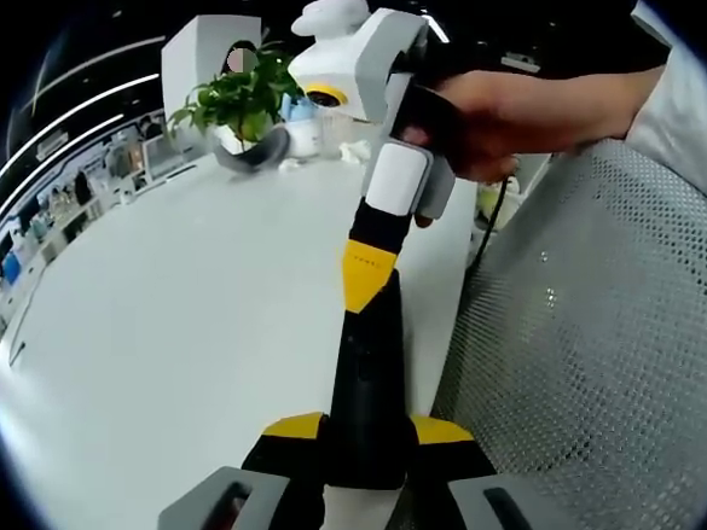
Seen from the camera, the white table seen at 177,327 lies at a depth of 173 millimetres.
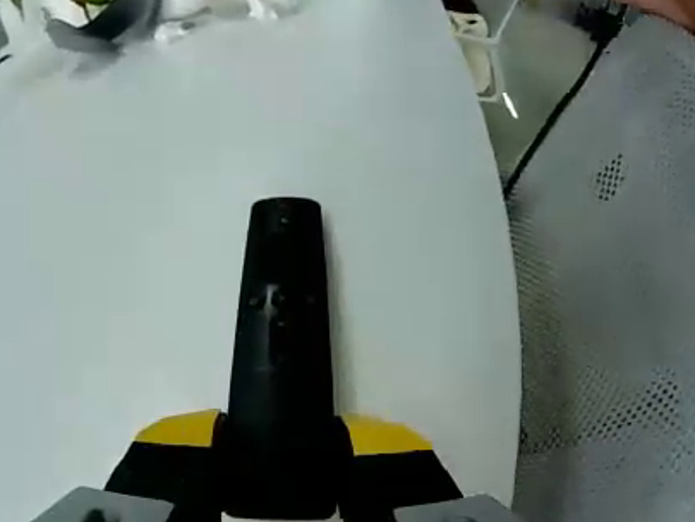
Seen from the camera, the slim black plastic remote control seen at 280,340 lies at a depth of 123 millimetres.
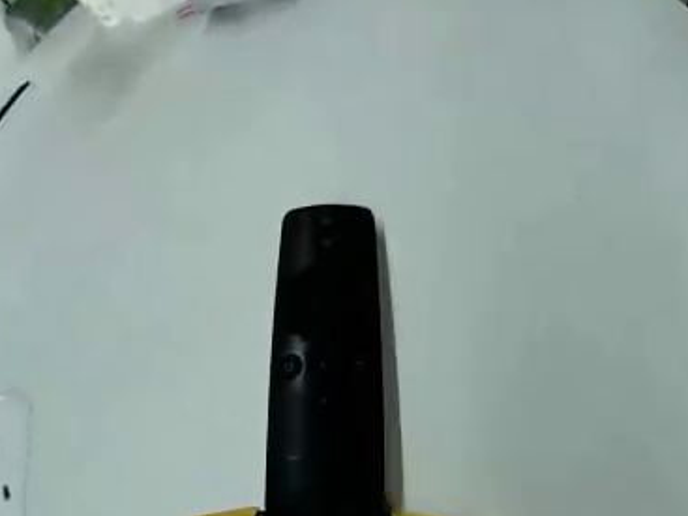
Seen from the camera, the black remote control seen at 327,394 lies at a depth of 113 millimetres.
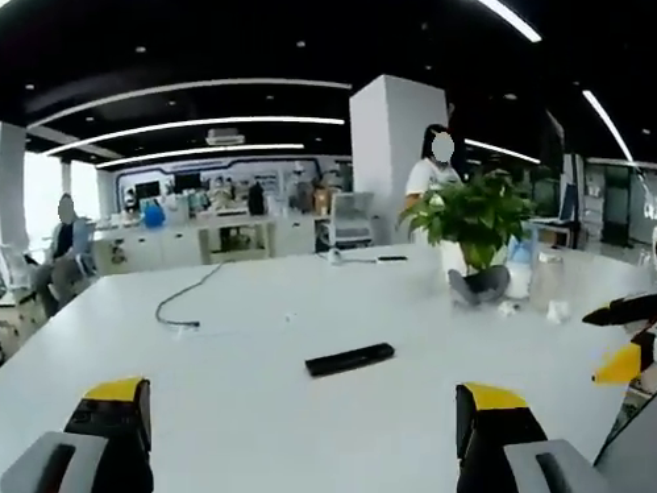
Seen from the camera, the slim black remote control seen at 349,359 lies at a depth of 425 millimetres.
